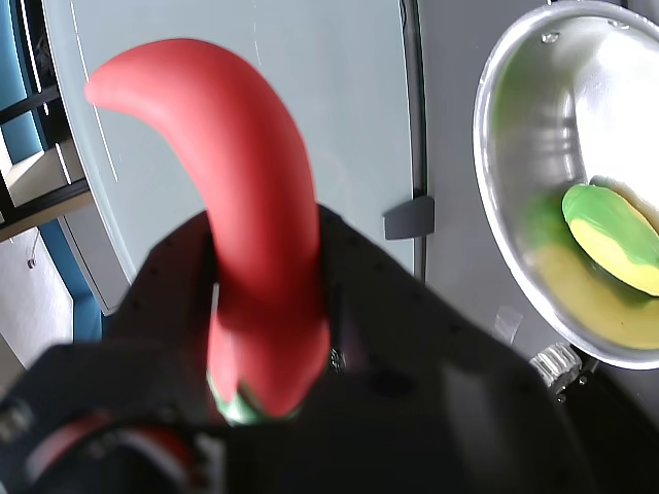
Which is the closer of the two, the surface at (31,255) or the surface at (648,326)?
the surface at (648,326)
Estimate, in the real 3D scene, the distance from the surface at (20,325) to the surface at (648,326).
3.441 metres
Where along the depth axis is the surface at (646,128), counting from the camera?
0.228 metres
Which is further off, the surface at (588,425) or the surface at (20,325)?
the surface at (20,325)
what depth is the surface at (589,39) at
0.216 metres
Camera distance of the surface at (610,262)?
0.255 metres
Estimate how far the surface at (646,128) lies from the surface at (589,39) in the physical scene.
0.076 metres
